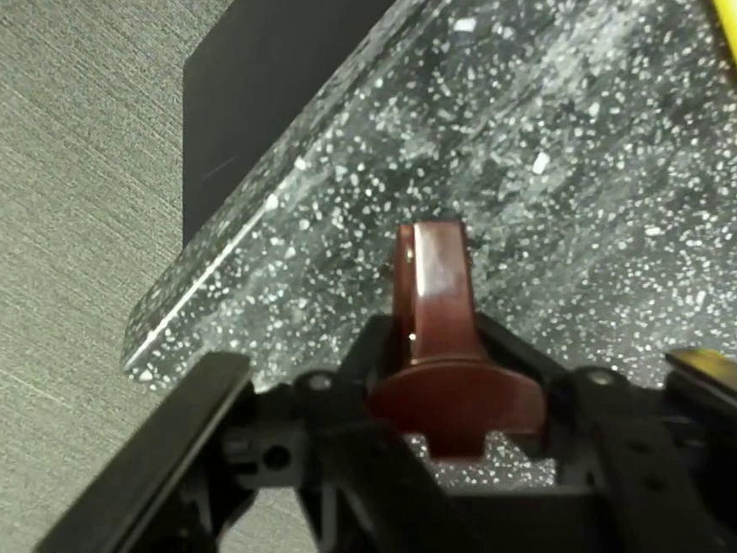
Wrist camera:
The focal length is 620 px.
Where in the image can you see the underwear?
This photo doesn't show any underwear.
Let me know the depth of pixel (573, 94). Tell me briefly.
Measured from the camera, pixel (573, 94) is 18.4 centimeters away.
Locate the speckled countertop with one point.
(586, 279)
